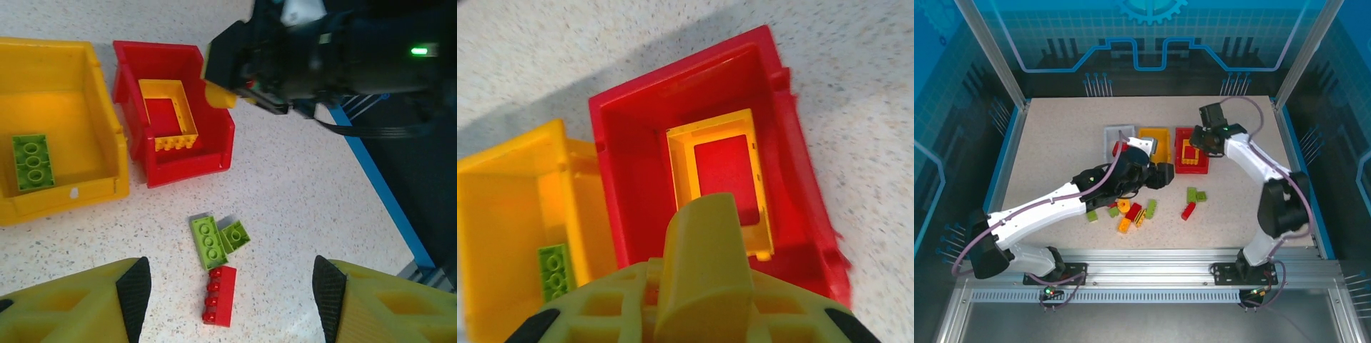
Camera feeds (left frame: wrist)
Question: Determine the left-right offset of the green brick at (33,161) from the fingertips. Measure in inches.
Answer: left 8.4

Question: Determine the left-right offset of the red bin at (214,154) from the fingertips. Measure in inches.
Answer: left 1.0

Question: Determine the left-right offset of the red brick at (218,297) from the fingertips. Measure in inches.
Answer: left 0.6

